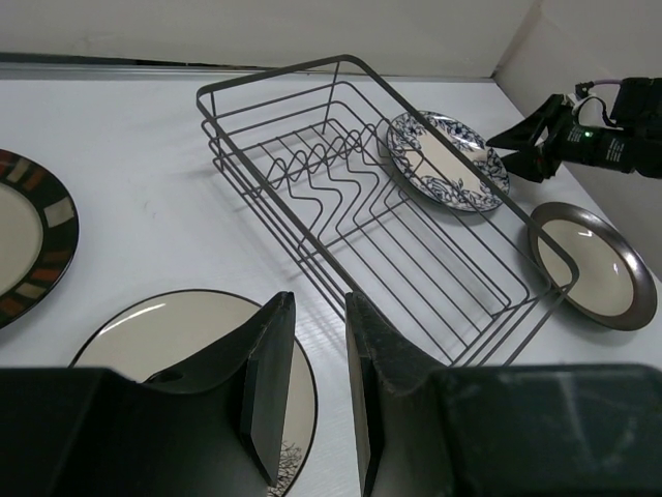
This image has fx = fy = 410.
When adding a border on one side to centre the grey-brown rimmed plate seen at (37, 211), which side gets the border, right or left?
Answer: Left
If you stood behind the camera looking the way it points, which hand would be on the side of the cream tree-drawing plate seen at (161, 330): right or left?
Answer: Left
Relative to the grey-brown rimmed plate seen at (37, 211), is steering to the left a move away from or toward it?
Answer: Toward
